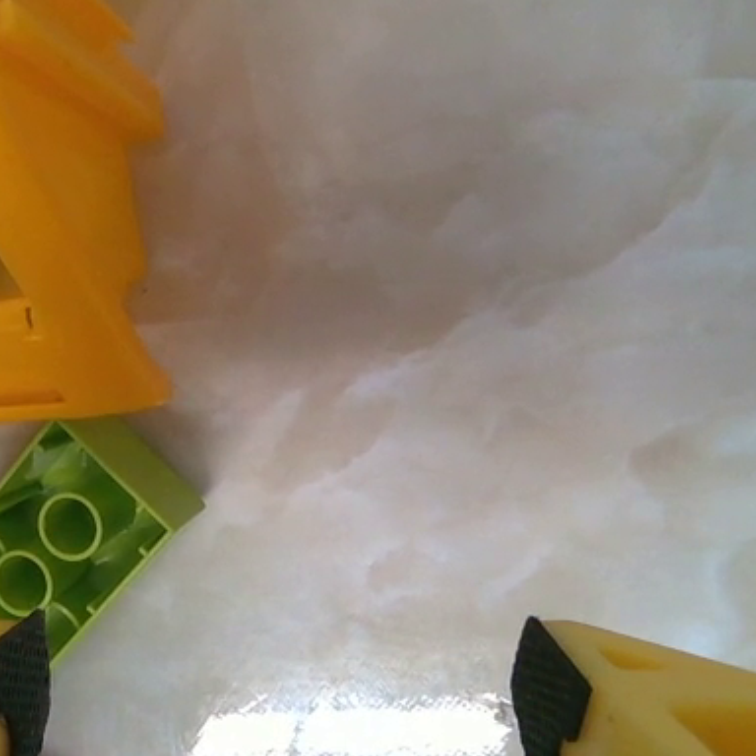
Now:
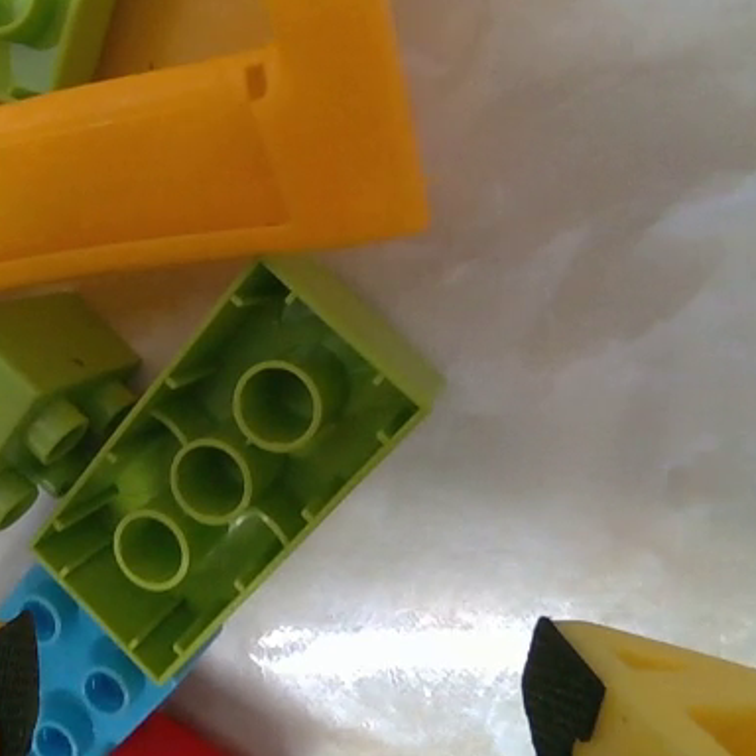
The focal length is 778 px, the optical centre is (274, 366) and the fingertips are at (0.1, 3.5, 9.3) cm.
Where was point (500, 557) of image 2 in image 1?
[257, 635]
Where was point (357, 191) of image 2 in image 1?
[103, 386]
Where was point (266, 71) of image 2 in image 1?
[31, 314]
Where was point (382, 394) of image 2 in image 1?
[144, 519]
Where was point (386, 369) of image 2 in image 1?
[145, 501]
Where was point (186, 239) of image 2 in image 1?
out of view
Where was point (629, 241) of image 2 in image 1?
[332, 399]
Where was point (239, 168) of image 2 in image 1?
[27, 367]
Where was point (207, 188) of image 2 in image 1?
[6, 377]
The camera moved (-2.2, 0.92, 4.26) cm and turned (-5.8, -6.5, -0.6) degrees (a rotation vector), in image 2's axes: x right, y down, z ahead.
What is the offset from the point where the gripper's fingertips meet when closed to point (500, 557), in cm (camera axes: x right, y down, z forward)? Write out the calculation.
In image 1: (257, 635)
Lens distortion: small
Corrected for the turn = (257, 635) rotated by (5.8, 6.5, 0.6) degrees = (342, 551)
Shift in x = 342 - 500 = -158 px
Pixels from centre = 342 - 274 = 68 px
Depth = (focal length · move right - pixels from centre · move ahead) / shift = (778 · (-2.2) - 68 · 4.26) / (-158) = (-1711.6 - 289.68) / (-158) = -2001.28 / (-158) = 12.7 cm
Right of the camera = (x - centre x) · depth / focal length = (500 - 274) · 12.7 / 778 = 3.7 cm
Down from the camera = (y - centre y) · depth / focal length = (557 - 366) · 12.7 / 778 = 3.1 cm
From the fingertips = (right, down, depth) - fingertips = (3.7, 3.1, 12.7) - (0.1, 3.5, 9.3) = (3.6, -0.4, 3.4) cm
If I closed now, would that point be between the fingertips? no
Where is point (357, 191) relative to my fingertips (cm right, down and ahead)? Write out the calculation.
In image 1: (103, 386)
Lens distortion: small
Corrected for the turn = (103, 386) rotated by (5.8, 6.5, 0.6) degrees = (194, 306)
Shift in x = 194 - 357 = -163 px
Pixels from centre = 194 - 274 = -80 px
Depth = (focal length · move right - pixels from centre · move ahead) / shift = (778 · (-2.2) - (-80) · 4.26) / (-163) = (-1711.6 - (-340.8)) / (-163) = -1370.8 / (-163) = 8.4 cm
Right of the camera = (x - centre x) · depth / focal length = (357 - 274) · 8.4 / 778 = 0.9 cm
Down from the camera = (y - centre y) · depth / focal length = (191 - 366) · 8.4 / 778 = -1.9 cm
From the fingertips = (right, down, depth) - fingertips = (0.9, -1.9, 8.4) - (0.1, 3.5, 9.3) = (0.8, -5.4, -0.9) cm
If I closed now, would that point be between the fingertips? no
